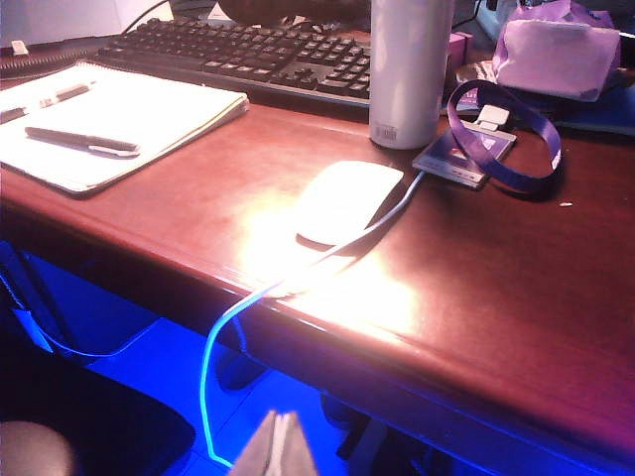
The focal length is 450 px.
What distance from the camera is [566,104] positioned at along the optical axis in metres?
0.45

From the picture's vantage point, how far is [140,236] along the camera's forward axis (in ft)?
1.07

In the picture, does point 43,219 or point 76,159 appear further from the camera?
point 76,159

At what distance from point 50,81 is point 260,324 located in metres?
0.49

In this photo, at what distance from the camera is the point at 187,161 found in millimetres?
416

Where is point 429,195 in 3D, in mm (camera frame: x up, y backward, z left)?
(34, -355, -81)

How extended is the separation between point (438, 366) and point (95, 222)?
10.52 inches

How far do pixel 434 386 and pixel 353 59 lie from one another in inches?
16.23

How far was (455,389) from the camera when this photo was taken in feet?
0.73

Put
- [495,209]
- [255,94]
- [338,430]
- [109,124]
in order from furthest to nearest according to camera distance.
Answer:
[338,430], [255,94], [109,124], [495,209]

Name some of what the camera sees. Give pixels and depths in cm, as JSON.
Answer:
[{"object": "bench", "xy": [466, 298], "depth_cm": 26.5}, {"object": "pen", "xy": [82, 142], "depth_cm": 42.9}]

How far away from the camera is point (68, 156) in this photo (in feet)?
1.37

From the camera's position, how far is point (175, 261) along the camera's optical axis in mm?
301

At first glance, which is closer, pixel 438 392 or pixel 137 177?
pixel 438 392

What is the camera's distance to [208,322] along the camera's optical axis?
30.2cm

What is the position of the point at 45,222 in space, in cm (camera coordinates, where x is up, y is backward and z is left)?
(1.3, -35.5, 22.0)

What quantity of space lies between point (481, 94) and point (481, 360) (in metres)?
0.33

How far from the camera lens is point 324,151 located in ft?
1.39
